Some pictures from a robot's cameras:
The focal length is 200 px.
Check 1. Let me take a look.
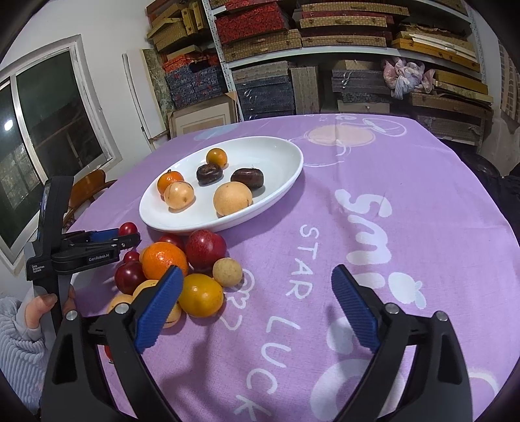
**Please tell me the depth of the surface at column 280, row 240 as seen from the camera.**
20.6 cm.

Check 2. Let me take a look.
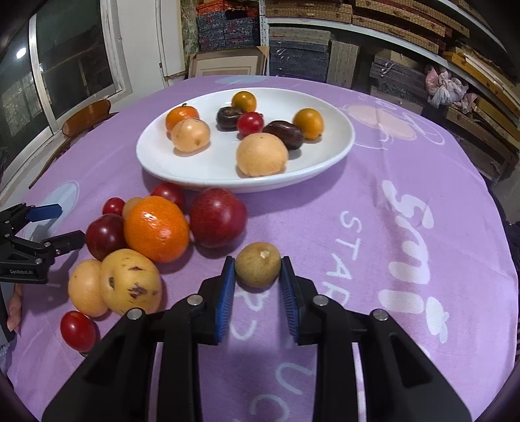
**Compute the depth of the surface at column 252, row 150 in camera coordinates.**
16.2 cm.

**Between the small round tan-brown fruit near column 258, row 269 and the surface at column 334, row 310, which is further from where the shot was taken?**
The small round tan-brown fruit near column 258, row 269.

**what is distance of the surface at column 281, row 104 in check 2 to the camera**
28.3 cm.

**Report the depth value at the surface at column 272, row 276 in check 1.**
17.5 cm.

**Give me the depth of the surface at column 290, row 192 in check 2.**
18.0 cm.

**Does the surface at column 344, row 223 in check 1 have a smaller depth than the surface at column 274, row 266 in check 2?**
No.

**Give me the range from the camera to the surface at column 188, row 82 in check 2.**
56.6 cm.

